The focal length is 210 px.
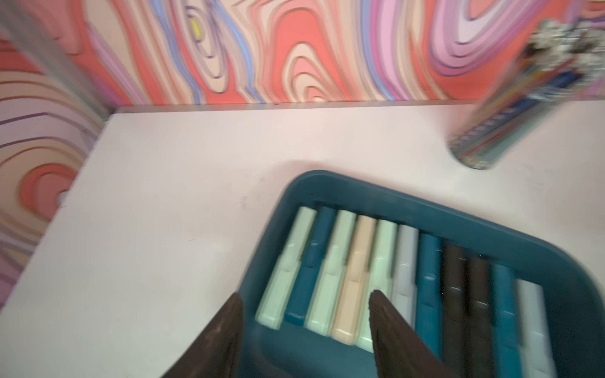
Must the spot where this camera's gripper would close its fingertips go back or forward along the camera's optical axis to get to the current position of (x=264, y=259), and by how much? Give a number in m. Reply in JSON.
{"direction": "forward", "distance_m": 0.155}

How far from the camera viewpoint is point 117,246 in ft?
1.029

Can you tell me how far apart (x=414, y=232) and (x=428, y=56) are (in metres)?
0.321

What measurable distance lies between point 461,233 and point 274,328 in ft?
0.830

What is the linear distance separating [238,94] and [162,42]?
0.150 meters

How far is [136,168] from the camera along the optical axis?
381 millimetres

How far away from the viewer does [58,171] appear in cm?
37.6

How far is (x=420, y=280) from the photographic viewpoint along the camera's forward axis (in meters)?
0.254

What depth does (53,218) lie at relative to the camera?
341mm

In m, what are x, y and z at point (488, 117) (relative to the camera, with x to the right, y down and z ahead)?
(0.279, -0.097, 0.316)

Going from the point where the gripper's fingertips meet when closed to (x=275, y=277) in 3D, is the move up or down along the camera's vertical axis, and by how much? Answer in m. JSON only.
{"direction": "down", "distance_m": 0.055}

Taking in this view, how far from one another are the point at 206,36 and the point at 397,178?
16.13 inches

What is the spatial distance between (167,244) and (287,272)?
0.622ft

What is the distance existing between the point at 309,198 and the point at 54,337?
0.357 m

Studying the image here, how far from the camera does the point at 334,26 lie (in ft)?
1.187

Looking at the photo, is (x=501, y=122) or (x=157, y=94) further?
(x=157, y=94)

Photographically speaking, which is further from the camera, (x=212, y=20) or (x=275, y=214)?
(x=212, y=20)

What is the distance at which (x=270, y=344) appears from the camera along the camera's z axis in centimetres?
25.2

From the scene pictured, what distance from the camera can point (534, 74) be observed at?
25.3cm

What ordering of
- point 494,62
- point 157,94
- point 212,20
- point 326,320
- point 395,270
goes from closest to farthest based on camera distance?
point 326,320 → point 395,270 → point 212,20 → point 494,62 → point 157,94

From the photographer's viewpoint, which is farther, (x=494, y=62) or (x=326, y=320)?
(x=494, y=62)

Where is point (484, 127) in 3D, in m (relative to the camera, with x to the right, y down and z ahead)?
(0.281, -0.085, 0.325)

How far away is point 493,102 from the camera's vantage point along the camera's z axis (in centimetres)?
30.6

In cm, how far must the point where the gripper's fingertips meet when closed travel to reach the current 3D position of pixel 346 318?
17.3

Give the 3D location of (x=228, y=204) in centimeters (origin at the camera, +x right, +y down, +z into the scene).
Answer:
(-12.0, 2.7, 34.3)

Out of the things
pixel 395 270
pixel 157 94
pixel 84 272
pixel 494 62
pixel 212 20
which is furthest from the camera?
pixel 157 94

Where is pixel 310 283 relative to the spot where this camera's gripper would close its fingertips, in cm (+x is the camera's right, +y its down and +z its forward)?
(1.0, 6.0, 16.1)
